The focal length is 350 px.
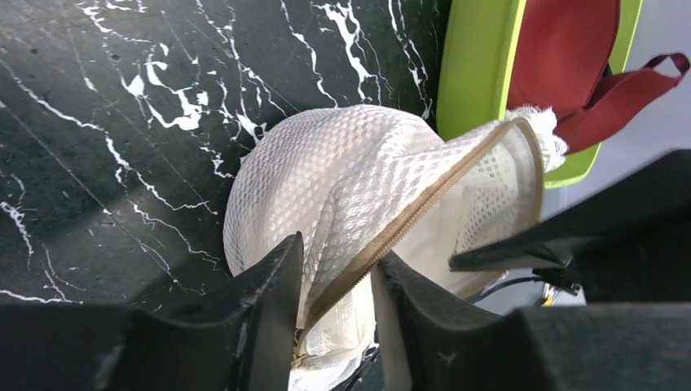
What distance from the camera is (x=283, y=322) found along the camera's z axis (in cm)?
10.5

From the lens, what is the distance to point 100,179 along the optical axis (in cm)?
17.5

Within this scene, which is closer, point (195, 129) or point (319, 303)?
point (319, 303)

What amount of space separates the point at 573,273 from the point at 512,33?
0.570 feet

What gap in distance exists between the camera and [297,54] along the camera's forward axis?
23.1 cm

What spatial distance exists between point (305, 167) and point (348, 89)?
0.118 meters

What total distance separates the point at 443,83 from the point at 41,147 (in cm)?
29.7

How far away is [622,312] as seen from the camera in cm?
3.3

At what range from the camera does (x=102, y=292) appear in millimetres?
189

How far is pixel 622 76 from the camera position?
1.159 ft

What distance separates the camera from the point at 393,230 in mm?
126

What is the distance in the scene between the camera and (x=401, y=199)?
0.133 meters

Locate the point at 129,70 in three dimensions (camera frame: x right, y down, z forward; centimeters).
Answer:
(-10.3, -6.3, 17.2)

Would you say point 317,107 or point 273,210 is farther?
point 317,107

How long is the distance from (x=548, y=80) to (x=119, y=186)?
0.360 meters

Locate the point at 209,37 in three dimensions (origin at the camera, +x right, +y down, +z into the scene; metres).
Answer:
(-0.072, -0.089, 0.192)

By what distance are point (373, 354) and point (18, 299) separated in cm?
32.2

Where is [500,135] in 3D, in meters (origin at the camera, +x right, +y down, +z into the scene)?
(0.072, -0.028, 0.156)

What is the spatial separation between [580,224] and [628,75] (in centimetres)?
28.8

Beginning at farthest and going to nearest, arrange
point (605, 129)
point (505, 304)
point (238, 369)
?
point (505, 304)
point (605, 129)
point (238, 369)

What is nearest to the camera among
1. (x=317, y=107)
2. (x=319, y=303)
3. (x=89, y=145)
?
(x=319, y=303)

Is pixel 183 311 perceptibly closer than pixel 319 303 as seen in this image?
Yes

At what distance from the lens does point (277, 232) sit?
17.2cm
